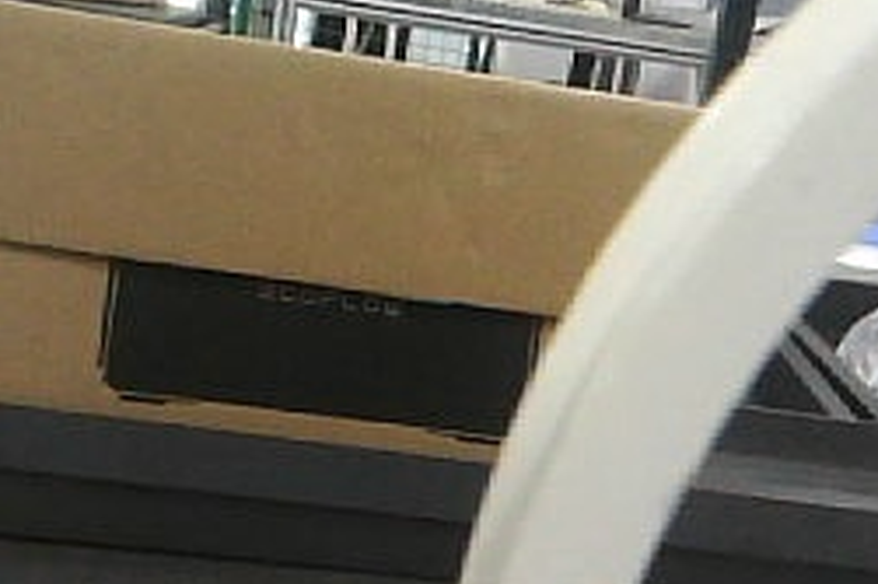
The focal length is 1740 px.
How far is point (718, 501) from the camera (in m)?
0.970
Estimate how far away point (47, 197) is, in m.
0.924
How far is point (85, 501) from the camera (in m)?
0.947
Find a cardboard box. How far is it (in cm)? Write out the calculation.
Location: (162, 225)
Edges: (253, 433), (312, 53)
Size in the image = sqrt((312 - 253)**2 + (433 - 53)**2) = 385 px
Real size ~ 21.3 cm
Distance from the camera = focal length * real size / size in the image = 1740 * 21.3 / 385 = 96.3 cm
